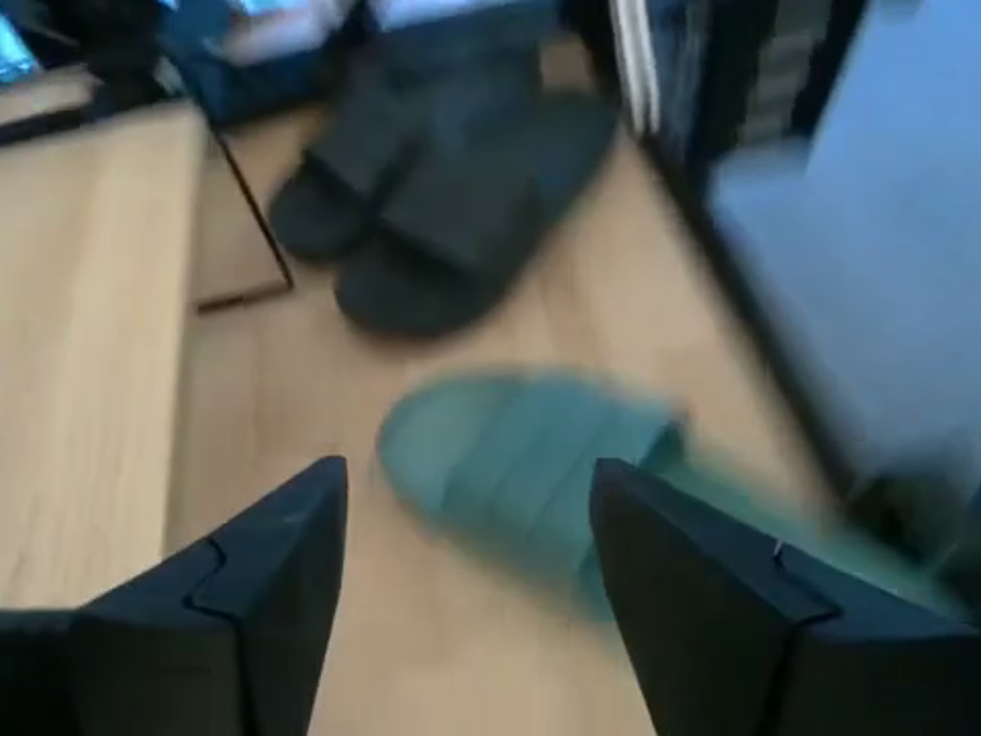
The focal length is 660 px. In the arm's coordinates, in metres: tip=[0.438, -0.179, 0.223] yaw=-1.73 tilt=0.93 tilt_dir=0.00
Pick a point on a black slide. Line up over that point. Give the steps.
Black slide: pixel (477, 205)
Going straight down, the gripper lands at: (543, 682)
Offset right in the image ~ -0.009 m
Offset up in the image ~ 0.246 m
Image right, in the arm's axes = (cos(yaw), sin(yaw)) = (cos(-1.73), sin(-1.73)) = (-0.159, -0.987)
Image up, in the arm's axes = (-sin(yaw), cos(yaw)) = (0.987, -0.159)
Move = offset right * image right + offset up * image up = -0.009 * (-0.159, -0.987) + 0.246 * (0.987, -0.159) = (0.244, -0.030) m
New position = tip + move = (0.438, -0.179) + (0.244, -0.030) = (0.682, -0.209) m
Distance to move = sqrt(0.244**2 + (-0.030)**2) = 0.246 m
Lined up already (within 0.02 m)? 0.246 >= 0.02, so no
